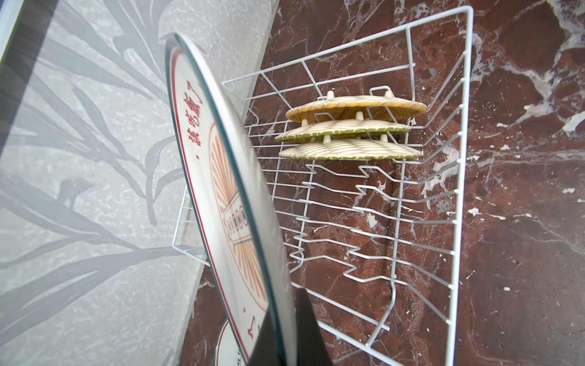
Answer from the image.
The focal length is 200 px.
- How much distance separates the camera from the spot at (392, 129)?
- ~214 millimeters
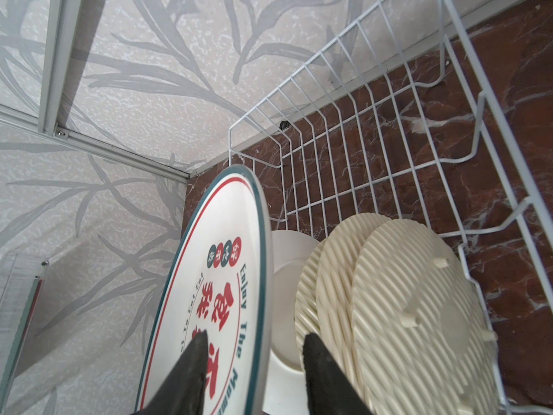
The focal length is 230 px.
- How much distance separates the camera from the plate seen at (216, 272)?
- ~163 millimeters
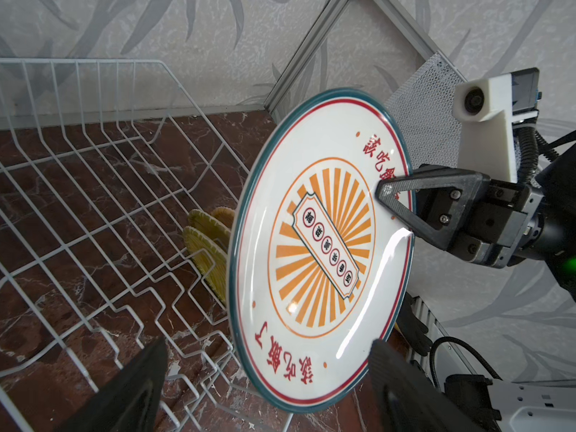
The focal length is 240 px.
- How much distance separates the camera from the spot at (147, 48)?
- ~390 millimeters
